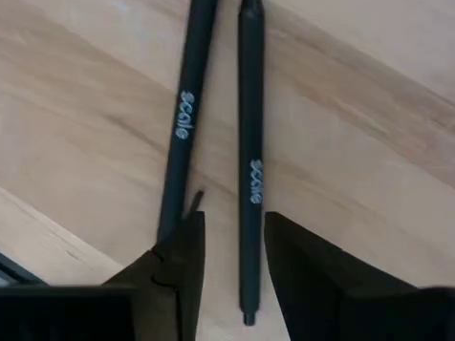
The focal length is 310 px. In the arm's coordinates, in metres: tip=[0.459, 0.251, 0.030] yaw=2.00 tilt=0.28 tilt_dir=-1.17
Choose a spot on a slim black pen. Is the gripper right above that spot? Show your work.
Slim black pen: at (186, 117)
Where the gripper would land: (242, 199)
Gap right in the picture ≈ -0.025 m
Gap up in the picture ≈ 0.032 m
Picture right, in the arm's axes = (cos(yaw), sin(yaw)) = (cos(2.00), sin(2.00)) = (-0.416, 0.909)
Picture up, in the arm's axes = (-sin(yaw), cos(yaw)) = (-0.909, -0.416)
Move = gap right * picture right + gap up * picture up = -0.025 * (-0.416, 0.909) + 0.032 * (-0.909, -0.416) = (-0.019, -0.036) m
Target = tip + move = (0.459, 0.251) + (-0.019, -0.036) = (0.440, 0.215) m
Distance to move = sqrt((-0.019)^2 + (-0.036)^2) = 0.041 m
Lined up (within 0.02 m)? 0.041 >= 0.02, so no
